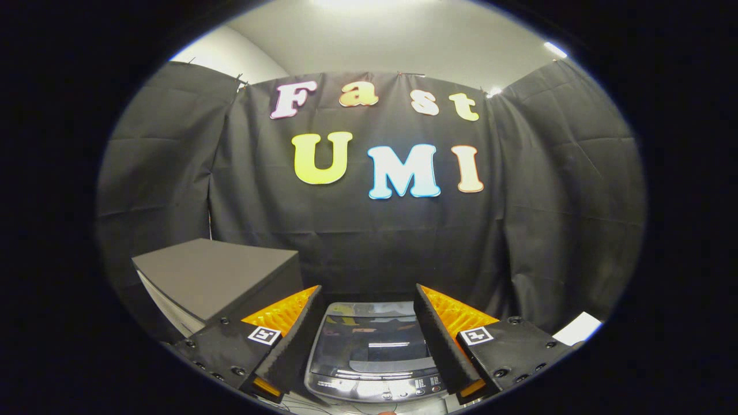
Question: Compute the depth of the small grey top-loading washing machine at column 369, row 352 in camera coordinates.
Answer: about 30.8cm

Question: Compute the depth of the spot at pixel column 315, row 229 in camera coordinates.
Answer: about 91.5cm

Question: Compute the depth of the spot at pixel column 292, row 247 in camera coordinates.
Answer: about 89.8cm

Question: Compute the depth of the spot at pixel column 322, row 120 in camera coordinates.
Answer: about 91.7cm

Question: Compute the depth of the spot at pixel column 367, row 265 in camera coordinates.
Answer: about 92.9cm

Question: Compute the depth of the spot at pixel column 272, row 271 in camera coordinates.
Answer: about 29.6cm

